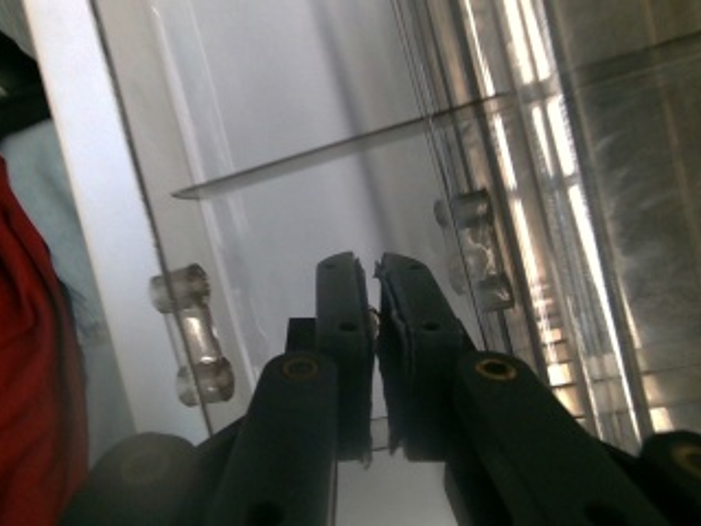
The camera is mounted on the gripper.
which is deeper the point at (419, 193) or the point at (351, 428)
Use a full sentence.
Answer:
Comparing the point at (351, 428) and the point at (419, 193), the more distant object is the point at (419, 193).
what is distance between the point at (288, 382) and the point at (450, 393)
Use a full sentence.
Answer:
Measured in 3D, the distance from the point at (288, 382) to the point at (450, 393) is 3 cm.
Is it more than 5 cm from the camera to the point at (288, 382)? (Y/N)
Answer:
Y.
